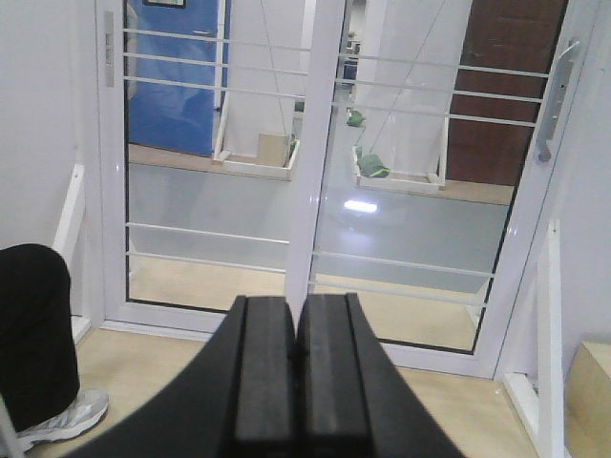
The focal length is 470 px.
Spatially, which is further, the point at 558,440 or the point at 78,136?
the point at 78,136

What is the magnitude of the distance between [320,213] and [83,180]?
751 millimetres

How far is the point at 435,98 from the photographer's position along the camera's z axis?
1.332m

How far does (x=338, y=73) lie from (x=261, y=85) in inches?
9.00

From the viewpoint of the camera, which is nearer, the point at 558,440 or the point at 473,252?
the point at 558,440

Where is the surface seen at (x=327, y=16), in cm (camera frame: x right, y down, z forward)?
(9.6, -51.5, 128.6)

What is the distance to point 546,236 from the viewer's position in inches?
55.02

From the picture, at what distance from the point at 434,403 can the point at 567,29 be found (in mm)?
1108

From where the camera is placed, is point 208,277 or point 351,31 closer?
point 351,31

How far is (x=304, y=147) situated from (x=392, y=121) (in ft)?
0.874

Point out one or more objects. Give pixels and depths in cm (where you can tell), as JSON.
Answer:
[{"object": "long curved grey handle", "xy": [557, 101], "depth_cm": 128.0}, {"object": "small dark plate", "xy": [163, 3]}, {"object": "transparent door", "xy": [421, 205]}, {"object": "blue door", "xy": [178, 77], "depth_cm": 141.5}]

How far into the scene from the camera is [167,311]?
64.39 inches

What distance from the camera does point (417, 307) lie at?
5.053ft

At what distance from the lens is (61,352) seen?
1.120 meters

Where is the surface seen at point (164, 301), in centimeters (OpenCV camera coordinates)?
(-44.4, 32.8, 165.1)

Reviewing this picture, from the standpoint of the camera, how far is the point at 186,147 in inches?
57.98

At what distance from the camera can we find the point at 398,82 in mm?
1329

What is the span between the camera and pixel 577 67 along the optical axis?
1261 mm
